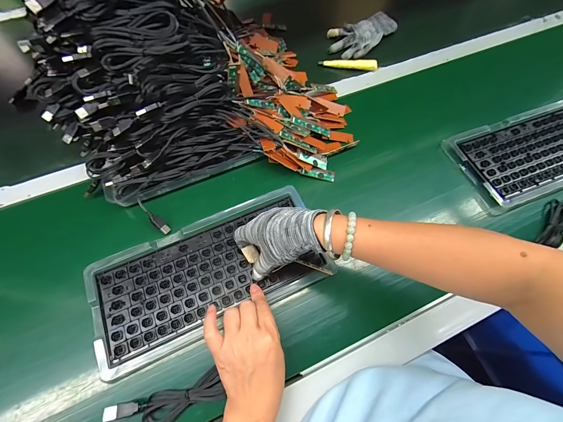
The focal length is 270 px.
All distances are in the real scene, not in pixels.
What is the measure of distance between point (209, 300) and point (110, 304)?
13.2 cm

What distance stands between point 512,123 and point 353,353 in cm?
52.0

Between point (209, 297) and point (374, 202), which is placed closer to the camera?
point (209, 297)

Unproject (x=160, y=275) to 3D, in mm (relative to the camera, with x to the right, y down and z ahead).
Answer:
(-171, 91, 376)

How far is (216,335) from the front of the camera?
0.975 feet

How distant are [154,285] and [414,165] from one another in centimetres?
46.7

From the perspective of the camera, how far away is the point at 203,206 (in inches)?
26.10

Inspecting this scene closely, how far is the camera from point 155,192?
1.425 feet

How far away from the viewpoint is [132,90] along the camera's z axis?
0.361 metres

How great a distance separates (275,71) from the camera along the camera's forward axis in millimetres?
491

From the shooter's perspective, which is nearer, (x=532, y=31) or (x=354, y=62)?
(x=354, y=62)

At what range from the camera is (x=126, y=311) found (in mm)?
355

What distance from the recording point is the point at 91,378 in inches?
13.24

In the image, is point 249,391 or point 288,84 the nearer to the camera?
point 249,391

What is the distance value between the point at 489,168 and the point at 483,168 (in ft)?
0.040

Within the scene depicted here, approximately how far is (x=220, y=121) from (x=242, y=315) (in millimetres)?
309

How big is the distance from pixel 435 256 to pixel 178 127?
0.385m

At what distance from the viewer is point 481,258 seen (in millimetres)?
231

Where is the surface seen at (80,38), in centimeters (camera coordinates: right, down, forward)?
(-26.6, -22.8, 35.2)

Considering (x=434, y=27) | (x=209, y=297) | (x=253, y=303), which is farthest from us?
(x=434, y=27)

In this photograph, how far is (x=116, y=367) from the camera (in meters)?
0.331

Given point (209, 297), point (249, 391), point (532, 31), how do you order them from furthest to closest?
point (532, 31)
point (209, 297)
point (249, 391)

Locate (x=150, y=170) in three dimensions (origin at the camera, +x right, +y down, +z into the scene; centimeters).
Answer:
(-20.9, -6.5, 42.5)
